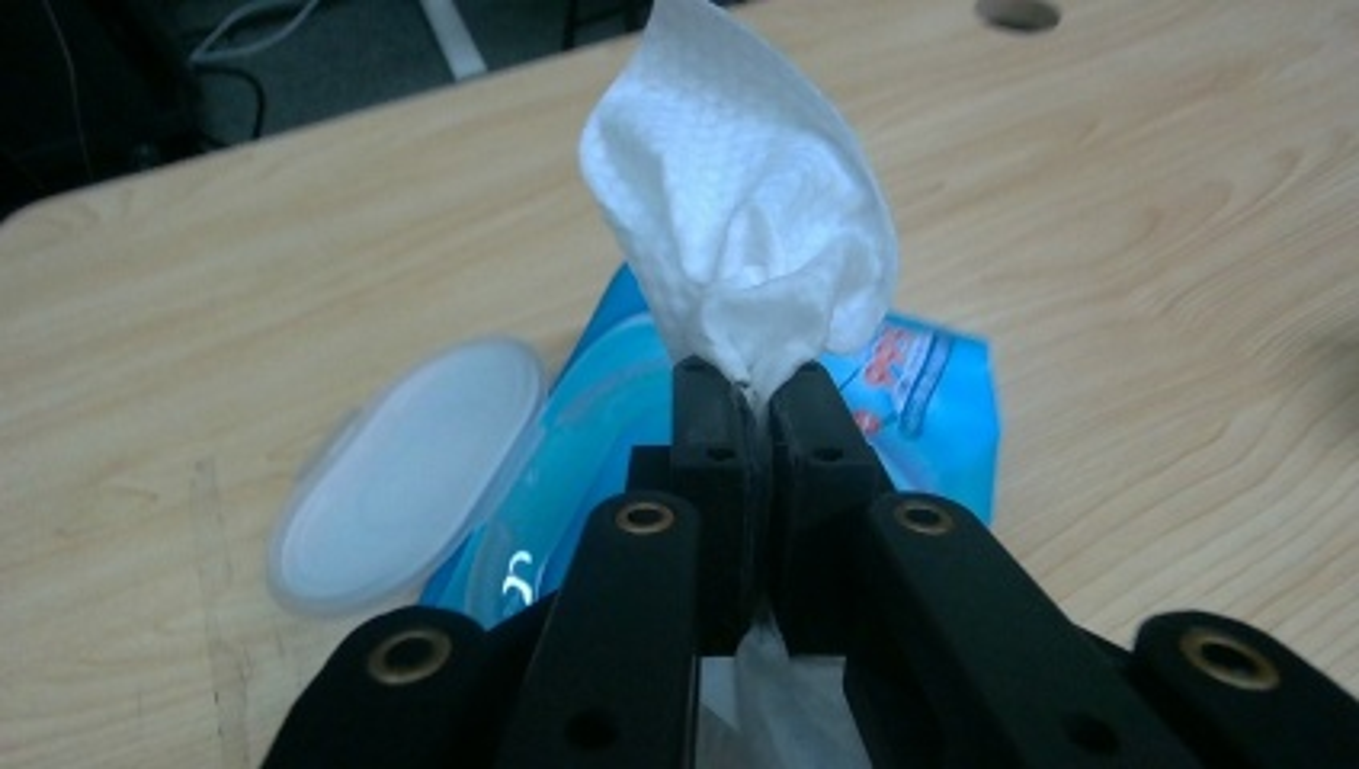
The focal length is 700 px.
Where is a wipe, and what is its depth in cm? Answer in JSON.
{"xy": [722, 168], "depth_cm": 11.8}
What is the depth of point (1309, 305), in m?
0.280
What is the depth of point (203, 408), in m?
0.265
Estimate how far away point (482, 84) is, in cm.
38.2
